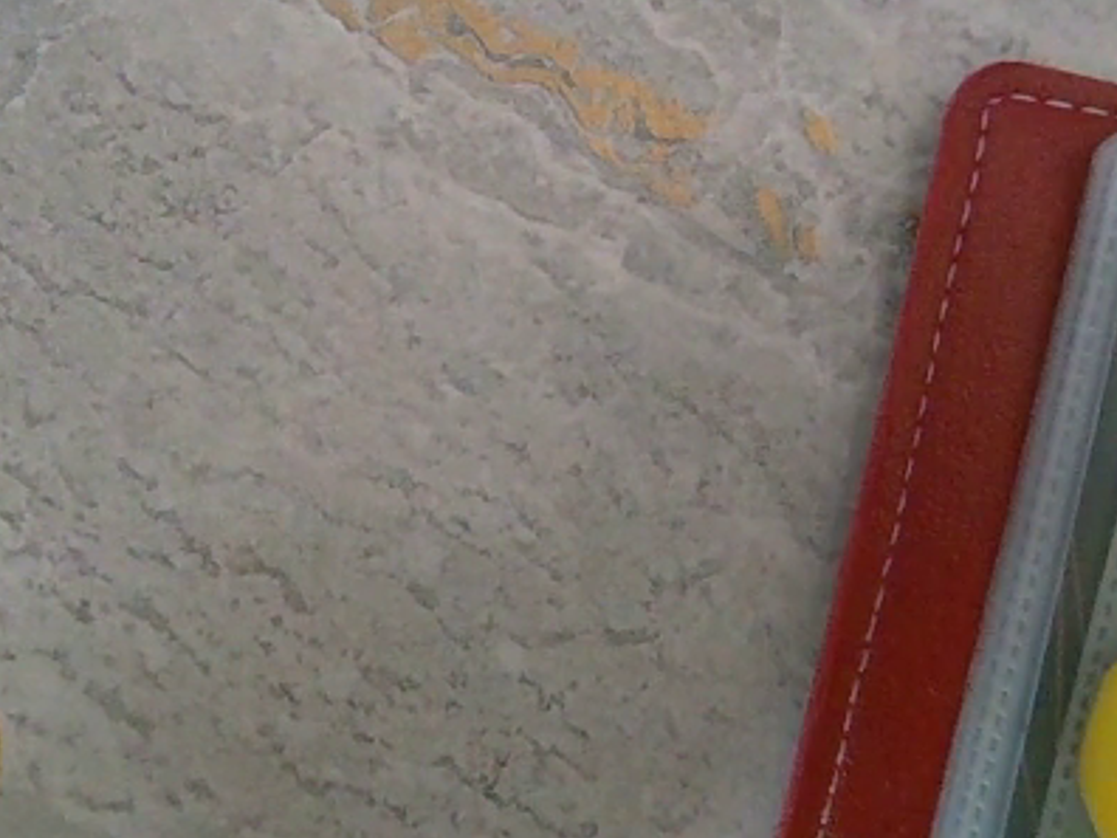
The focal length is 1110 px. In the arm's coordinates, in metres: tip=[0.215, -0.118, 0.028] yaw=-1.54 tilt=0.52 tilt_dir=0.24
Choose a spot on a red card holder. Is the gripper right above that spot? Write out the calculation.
Red card holder: pixel (1028, 125)
Going straight down, the gripper lands at: (560, 672)
Error right in the picture ≈ 0.044 m
Error up in the picture ≈ 0.052 m
Picture right, in the arm's axes = (cos(yaw), sin(yaw)) = (cos(-1.54), sin(-1.54)) = (0.031, -1.000)
Picture up, in the arm's axes = (-sin(yaw), cos(yaw)) = (1.000, 0.031)
Move = error right · picture right + error up · picture up = 0.044 · (0.031, -1.000) + 0.052 · (1.000, 0.031) = (0.053, -0.042) m
Goal = tip + move = (0.215, -0.118) + (0.053, -0.042) = (0.268, -0.160) m
Distance to move = √(0.053² + (-0.042)²) = 0.068 m
Lined up (within 0.02 m)? 0.068 ≥ 0.02, so no
